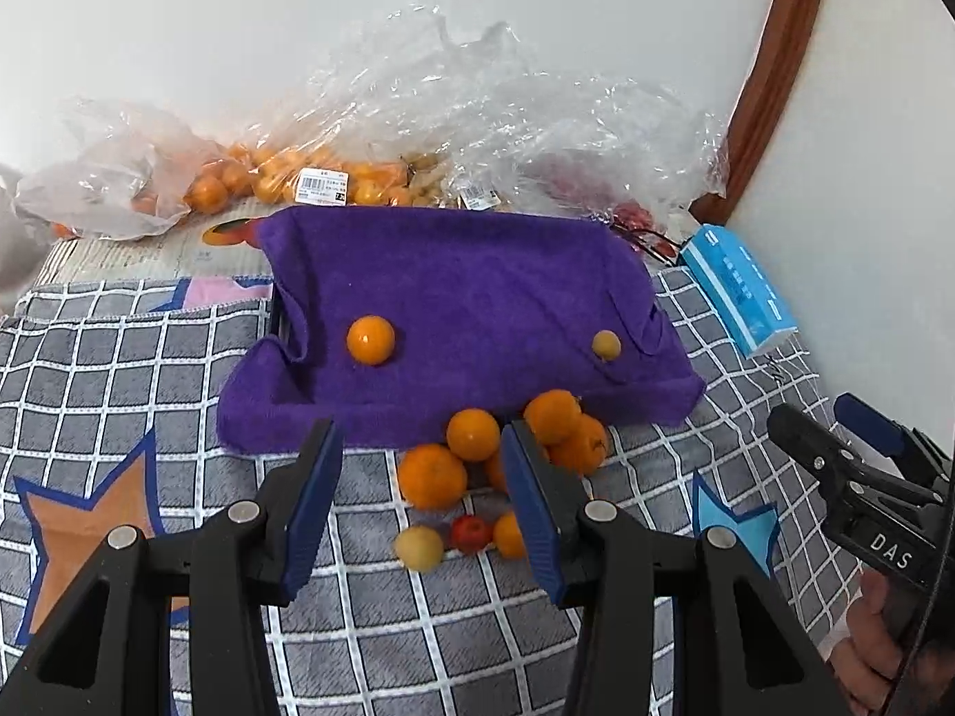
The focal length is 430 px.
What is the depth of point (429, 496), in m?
0.23
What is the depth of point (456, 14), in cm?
37.4
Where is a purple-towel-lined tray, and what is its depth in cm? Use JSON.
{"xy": [495, 306], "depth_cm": 35.9}
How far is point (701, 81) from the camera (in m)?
0.45
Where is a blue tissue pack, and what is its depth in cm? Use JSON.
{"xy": [756, 315], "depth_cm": 34.7}
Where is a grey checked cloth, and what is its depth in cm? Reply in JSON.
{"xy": [380, 652], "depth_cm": 17.5}
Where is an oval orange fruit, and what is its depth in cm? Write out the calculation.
Position in the image: (429, 474)
Endpoints: (397, 476), (467, 476)
Size in the image = 467 - 397 = 70 px
True size: about 4.0 cm
Depth = focal length * true size / size in the image = 430 * 4.0 / 70 = 24.6 cm
